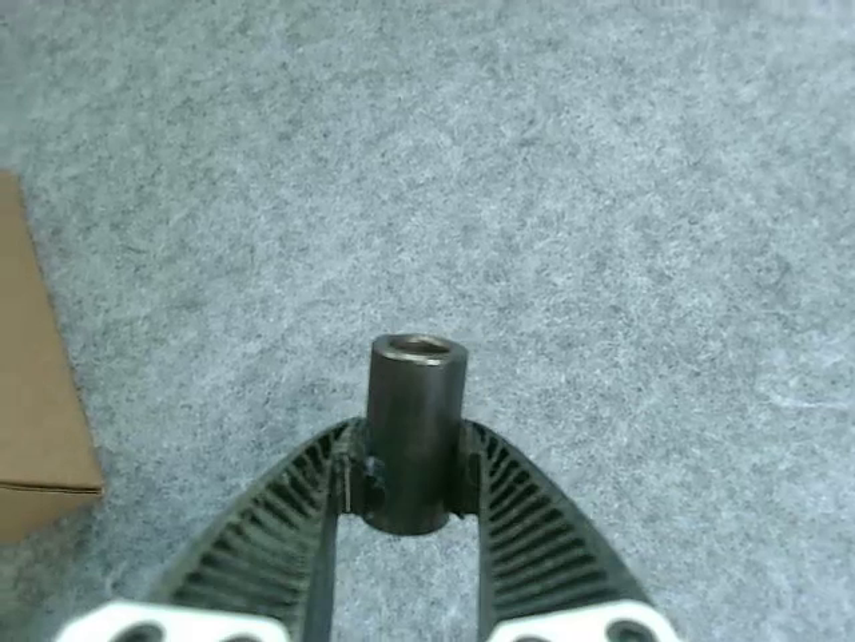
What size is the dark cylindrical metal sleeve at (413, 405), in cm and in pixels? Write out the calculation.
Actual size ≈ 4.0 cm
Edge pixels: (401, 534), (421, 334)
Size in pixels = √((421 − 401)² + (534 − 334)²) = 201 px
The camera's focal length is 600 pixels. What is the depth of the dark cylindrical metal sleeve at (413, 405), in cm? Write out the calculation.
Distance = focal length × actual size / size in pixels = 600 × 4.0 / 201 = 11.9 cm
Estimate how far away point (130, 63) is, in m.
0.274
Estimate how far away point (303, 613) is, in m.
0.079
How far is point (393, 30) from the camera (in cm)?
26.0
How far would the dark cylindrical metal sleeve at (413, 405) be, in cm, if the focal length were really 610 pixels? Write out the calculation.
Distance = focal length × actual size / size in pixels = 610 × 4.0 / 201 = 12.1 cm
